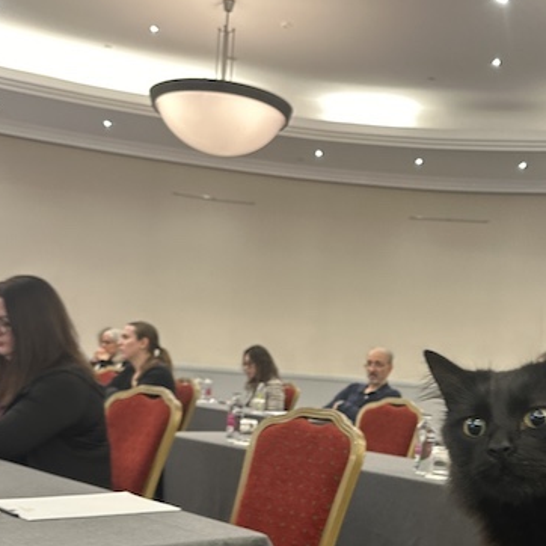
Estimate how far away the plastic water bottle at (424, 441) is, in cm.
285.4
